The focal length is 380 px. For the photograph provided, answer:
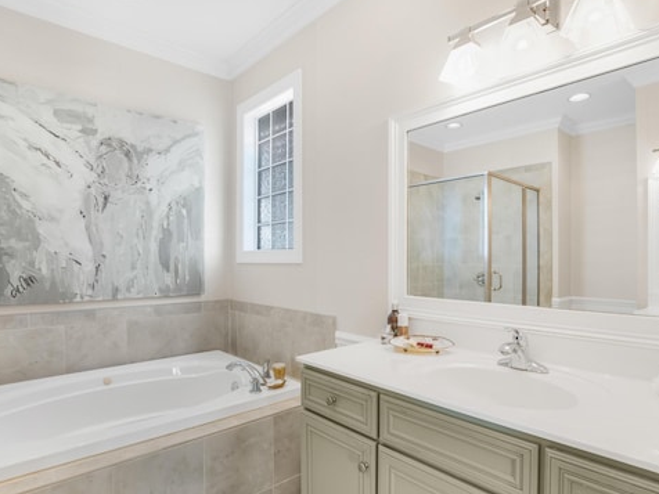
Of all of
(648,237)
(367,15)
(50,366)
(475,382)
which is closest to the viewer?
(648,237)

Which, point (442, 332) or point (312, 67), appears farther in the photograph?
point (312, 67)

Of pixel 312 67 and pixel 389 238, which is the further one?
pixel 312 67

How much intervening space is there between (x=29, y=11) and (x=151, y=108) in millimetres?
749

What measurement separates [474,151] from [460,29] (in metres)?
0.49

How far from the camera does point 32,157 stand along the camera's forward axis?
2.28 metres

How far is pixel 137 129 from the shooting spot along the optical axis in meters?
2.63

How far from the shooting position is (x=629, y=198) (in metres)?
1.15

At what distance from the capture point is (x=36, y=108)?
230 cm

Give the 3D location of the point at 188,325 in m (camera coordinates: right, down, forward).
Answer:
(-1.02, 0.58, 2.85)

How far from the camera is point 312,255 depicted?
2275 mm

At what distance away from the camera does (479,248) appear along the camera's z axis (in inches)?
60.6

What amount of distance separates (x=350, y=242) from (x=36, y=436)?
192 cm

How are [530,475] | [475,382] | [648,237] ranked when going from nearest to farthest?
[530,475] → [648,237] → [475,382]

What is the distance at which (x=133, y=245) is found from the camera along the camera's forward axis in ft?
8.52

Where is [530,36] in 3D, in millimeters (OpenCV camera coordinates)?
(700, -726, 1316)

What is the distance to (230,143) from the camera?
309 centimetres

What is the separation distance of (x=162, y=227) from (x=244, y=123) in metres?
0.98

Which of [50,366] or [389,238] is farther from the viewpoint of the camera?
[50,366]

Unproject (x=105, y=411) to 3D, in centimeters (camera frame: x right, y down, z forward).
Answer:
(-131, 97, 230)

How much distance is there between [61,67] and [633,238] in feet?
9.92

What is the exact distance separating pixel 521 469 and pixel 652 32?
1.25 metres

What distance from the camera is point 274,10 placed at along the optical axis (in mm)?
2371
